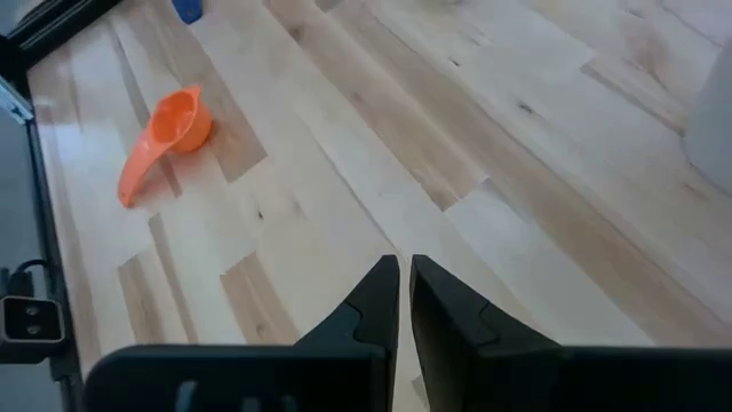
I need the actual distance from point (598, 159) to the orange cup near (166, 136), not the on-screen one. Give it in millimetres. No need to be exact.
Answer:
371
Are the camera and point (125, 283) separated by more than 500 millimeters?
Answer:
No.
Could you check which is nearer to the camera, the orange cup near (166, 136) or point (633, 45)?
Answer:
point (633, 45)
How much distance separates the camera from point (518, 389)? Give it in millimetres. No need to be exact.
Answer:
45
